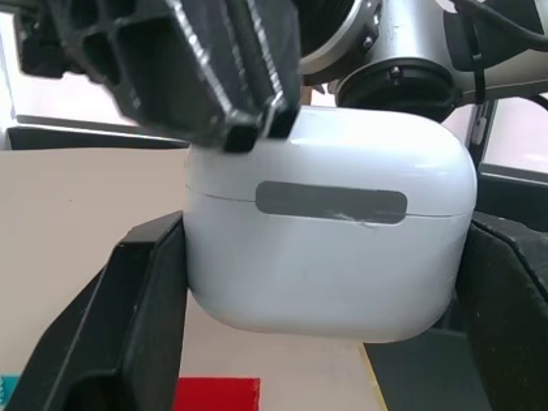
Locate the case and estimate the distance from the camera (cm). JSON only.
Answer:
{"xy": [329, 234], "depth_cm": 8.6}

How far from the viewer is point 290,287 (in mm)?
89

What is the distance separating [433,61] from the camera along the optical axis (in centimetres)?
25.4

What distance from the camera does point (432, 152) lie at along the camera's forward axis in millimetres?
83

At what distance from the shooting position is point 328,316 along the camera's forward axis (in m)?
0.091

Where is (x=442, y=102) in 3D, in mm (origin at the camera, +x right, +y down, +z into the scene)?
(88, -54, 270)

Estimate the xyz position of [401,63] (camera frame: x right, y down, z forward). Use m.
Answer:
(0.061, -0.069, 0.249)

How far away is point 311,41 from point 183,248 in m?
0.169

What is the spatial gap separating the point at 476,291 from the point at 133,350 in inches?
2.30

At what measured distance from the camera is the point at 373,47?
0.253 m

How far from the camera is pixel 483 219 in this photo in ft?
0.302

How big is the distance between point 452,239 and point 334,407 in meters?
0.250

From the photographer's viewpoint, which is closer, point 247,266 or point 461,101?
point 247,266

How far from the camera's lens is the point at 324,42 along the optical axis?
23.9 centimetres

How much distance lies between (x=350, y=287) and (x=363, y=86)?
0.616 ft

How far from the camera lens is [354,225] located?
0.279 feet

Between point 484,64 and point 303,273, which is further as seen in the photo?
point 484,64
